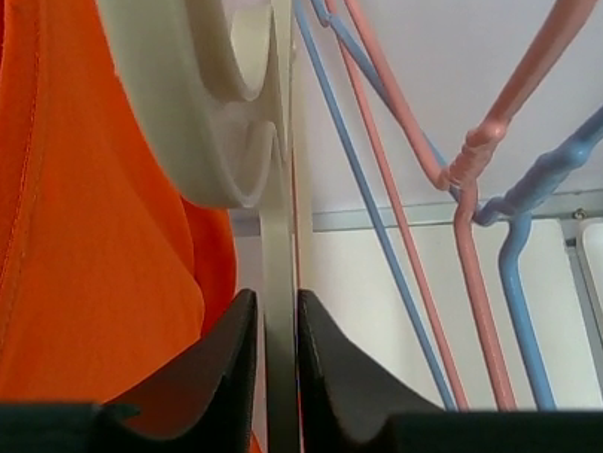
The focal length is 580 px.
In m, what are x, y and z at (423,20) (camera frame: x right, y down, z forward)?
(0.082, -0.140, 0.396)

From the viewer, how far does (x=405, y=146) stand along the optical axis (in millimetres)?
520

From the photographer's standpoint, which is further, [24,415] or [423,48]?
[423,48]

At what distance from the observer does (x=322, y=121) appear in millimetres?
486

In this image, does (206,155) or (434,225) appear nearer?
(206,155)

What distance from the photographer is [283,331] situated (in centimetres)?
11.9

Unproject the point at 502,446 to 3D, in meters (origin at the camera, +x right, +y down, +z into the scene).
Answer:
(0.011, 0.012, 0.033)

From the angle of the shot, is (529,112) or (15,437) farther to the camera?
(529,112)

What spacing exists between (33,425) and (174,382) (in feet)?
0.181

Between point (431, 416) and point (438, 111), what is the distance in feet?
1.540

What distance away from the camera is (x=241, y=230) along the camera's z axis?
59.9 centimetres

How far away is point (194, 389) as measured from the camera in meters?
0.083

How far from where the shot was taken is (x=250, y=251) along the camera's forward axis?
588 mm

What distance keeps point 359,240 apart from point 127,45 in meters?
0.537

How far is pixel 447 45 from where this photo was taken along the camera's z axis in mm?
418

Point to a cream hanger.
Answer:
(280,315)

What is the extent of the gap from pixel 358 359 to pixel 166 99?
0.184ft

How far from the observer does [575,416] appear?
0.113 ft
